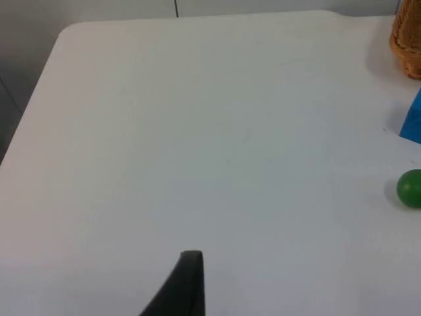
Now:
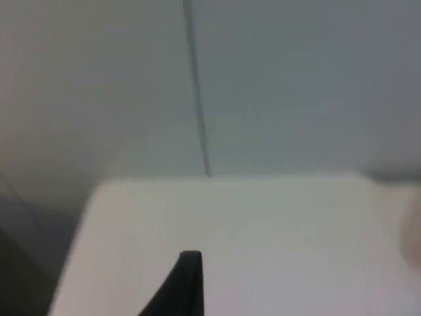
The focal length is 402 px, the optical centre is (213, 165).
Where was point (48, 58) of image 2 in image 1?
out of view
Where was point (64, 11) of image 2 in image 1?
out of view
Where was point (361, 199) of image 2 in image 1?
[345, 50]
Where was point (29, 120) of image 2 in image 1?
out of view
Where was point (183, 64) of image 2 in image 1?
out of view
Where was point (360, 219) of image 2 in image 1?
[342, 63]
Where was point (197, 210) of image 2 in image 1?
[185, 57]
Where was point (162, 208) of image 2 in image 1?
[150, 55]
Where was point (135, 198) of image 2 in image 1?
[124, 48]
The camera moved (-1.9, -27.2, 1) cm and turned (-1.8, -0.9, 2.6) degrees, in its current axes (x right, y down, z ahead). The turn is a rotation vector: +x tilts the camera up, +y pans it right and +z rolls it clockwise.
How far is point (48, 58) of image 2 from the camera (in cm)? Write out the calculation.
Match in image 1: out of view, so can't triangulate
Depth by eye ≈ 53.5 cm
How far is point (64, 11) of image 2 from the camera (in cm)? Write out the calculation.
Match in image 1: out of view, so can't triangulate
Depth by eye ≈ 48.2 cm
